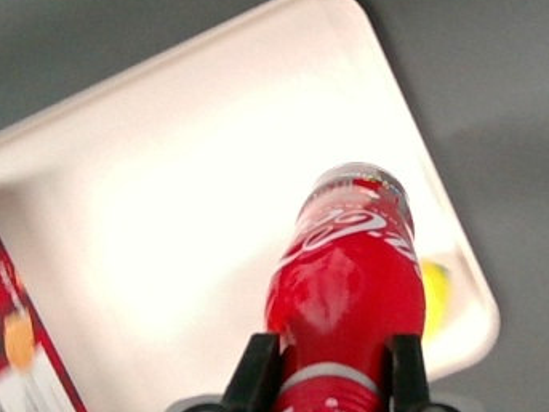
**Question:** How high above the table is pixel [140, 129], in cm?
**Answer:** 0.0cm

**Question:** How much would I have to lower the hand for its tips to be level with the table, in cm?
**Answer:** 24.1cm

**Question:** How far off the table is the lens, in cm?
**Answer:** 38.6cm

